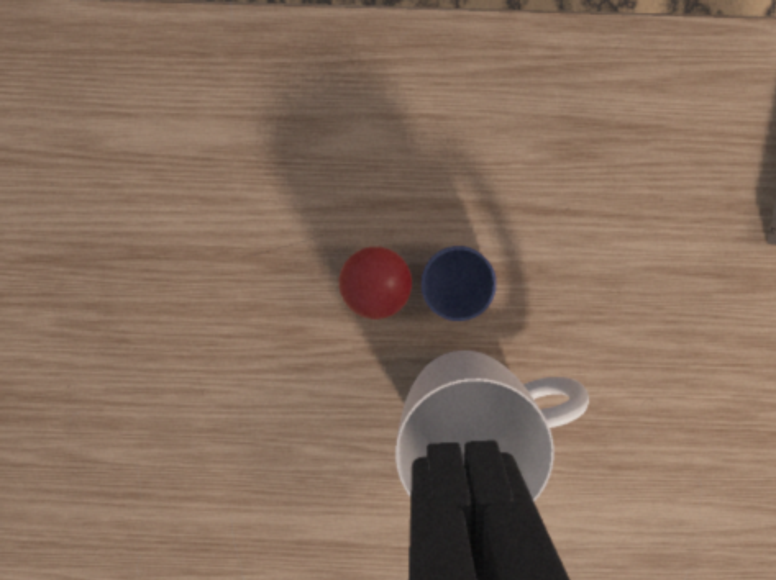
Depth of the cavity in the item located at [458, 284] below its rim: 24 millimetres
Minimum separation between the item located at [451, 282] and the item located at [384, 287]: 5 millimetres
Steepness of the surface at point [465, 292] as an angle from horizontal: 0°
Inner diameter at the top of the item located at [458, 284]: 38 millimetres
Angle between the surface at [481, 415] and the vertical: 90°
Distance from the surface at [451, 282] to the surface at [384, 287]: 53 millimetres
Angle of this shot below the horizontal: 81°
